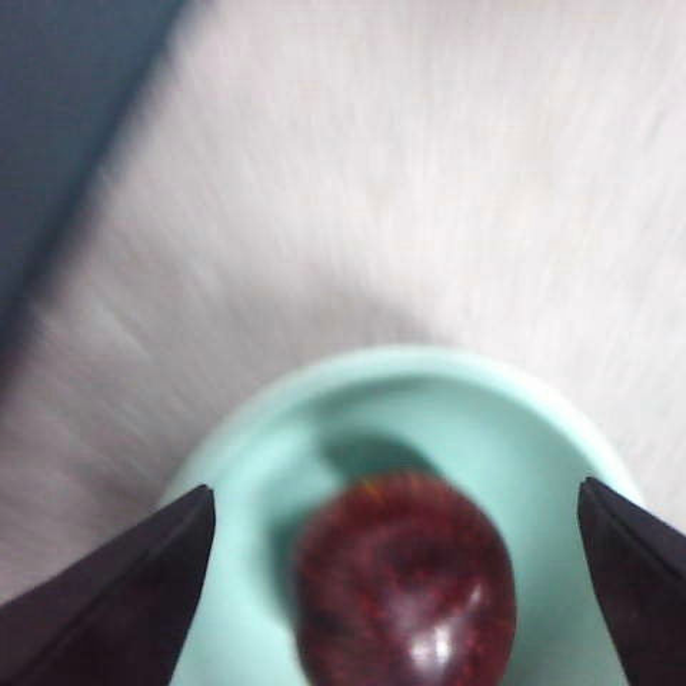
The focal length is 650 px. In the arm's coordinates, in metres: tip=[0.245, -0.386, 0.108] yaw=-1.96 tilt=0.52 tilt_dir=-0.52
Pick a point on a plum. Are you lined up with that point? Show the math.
Plum: pixel (406, 586)
Where the gripper would land: (392, 487)
Gap right in the picture ≈ 0.002 m
Gap up in the picture ≈ -0.022 m
Picture right, in the arm's axes = (cos(yaw), sin(yaw)) = (cos(-1.96), sin(-1.96)) = (-0.379, -0.925)
Picture up, in the arm's axes = (-sin(yaw), cos(yaw)) = (0.925, -0.379)
Move = gap right × picture right + gap up × picture up = 0.002 × (-0.379, -0.925) + (-0.022) × (0.925, -0.379) = (-0.021, 0.006) m
New position = tip + move = (0.245, -0.386) + (-0.021, 0.006) = (0.224, -0.380) m
Length of the move = √((-0.021)² + 0.006²) = 0.022 m
Lined up (within 0.02 m)? 0.022 ≥ 0.02, so no
